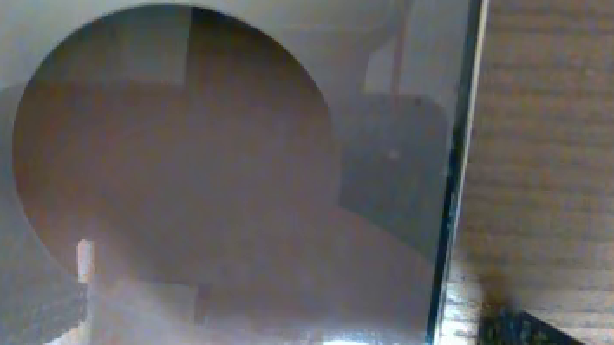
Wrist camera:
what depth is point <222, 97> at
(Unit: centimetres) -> 8.1 cm from the camera.
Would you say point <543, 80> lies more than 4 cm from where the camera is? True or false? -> True
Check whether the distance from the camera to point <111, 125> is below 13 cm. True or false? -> True
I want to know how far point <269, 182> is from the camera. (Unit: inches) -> Looks like 3.4 in.
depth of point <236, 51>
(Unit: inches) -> Depth: 3.1 in.
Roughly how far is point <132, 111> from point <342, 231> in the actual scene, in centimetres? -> They're about 3.8 cm apart.
